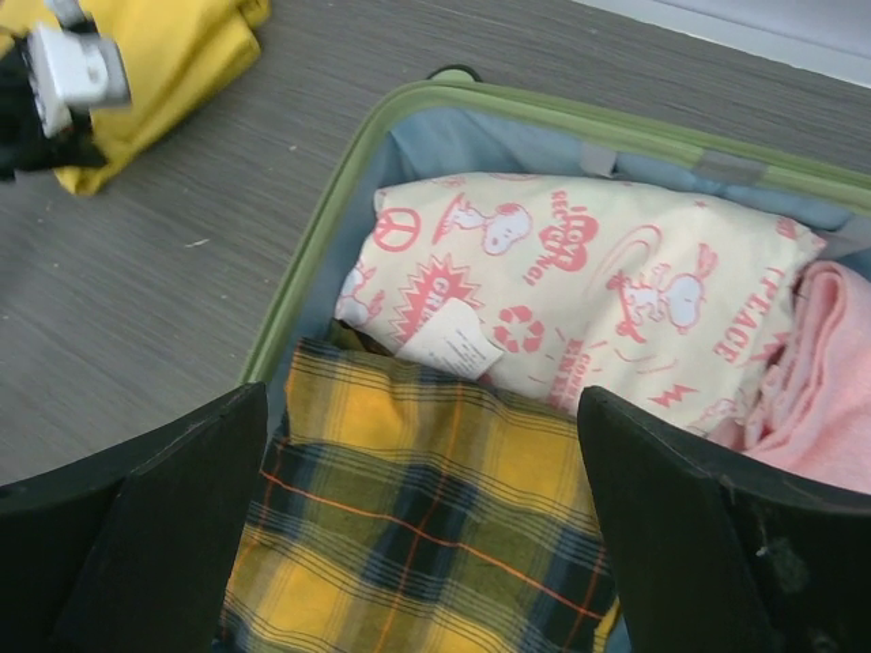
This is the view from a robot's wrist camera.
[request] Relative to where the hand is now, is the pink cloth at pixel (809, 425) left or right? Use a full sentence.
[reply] To bring the tool in line with the pink cloth at pixel (809, 425), nudge it right.
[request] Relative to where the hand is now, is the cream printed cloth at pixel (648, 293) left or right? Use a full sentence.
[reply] To bring the tool in line with the cream printed cloth at pixel (648, 293), nudge it right.
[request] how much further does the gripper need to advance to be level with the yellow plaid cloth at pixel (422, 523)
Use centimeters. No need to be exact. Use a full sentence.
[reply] Along the tool axis, the yellow plaid cloth at pixel (422, 523) sits beyond the tool tip by 3 centimeters.
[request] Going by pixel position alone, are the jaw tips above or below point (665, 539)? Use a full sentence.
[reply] The jaw tips appear above point (665, 539) in the photo.
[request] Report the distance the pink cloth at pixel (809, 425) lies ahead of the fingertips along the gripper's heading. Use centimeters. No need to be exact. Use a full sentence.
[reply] Along the gripper's pointing direction, the pink cloth at pixel (809, 425) lies ahead of the fingertips by 7 centimeters.
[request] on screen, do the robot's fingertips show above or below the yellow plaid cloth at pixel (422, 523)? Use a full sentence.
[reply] In the frame, the robot's fingertips are above the yellow plaid cloth at pixel (422, 523).
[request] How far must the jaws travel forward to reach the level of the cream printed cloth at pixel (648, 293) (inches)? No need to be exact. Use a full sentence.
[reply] The remaining forward travel before the fingers are even with the cream printed cloth at pixel (648, 293) is 5 inches.
